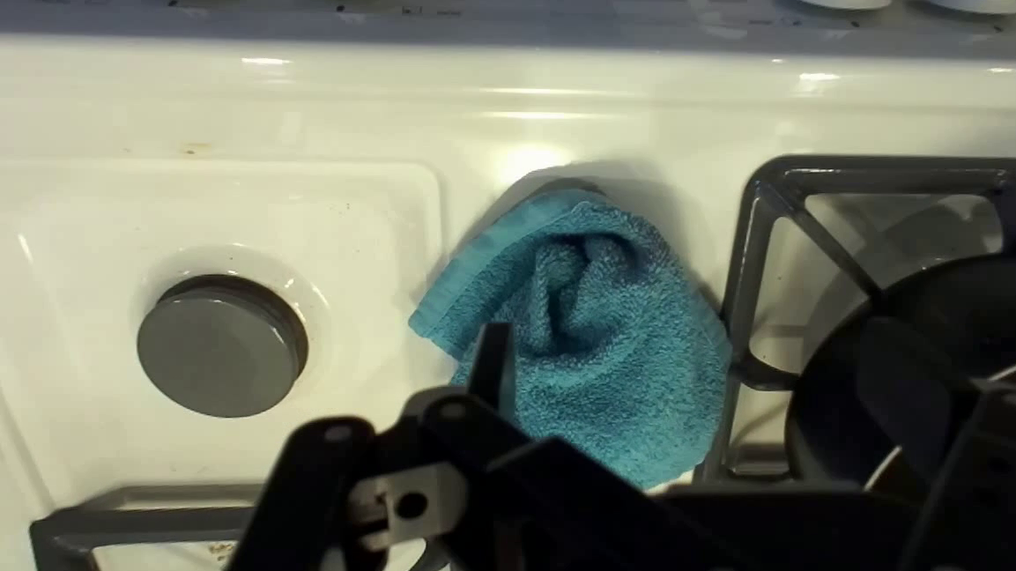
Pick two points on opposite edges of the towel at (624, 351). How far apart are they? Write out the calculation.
Physical size ~ 15.4 cm
Edges: (462, 244), (721, 416)
Size in the image = sqrt((721 - 462)**2 + (416 - 244)**2) = 311 px
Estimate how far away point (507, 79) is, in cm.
28.4
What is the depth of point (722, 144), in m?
0.307
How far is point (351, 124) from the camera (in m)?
0.293
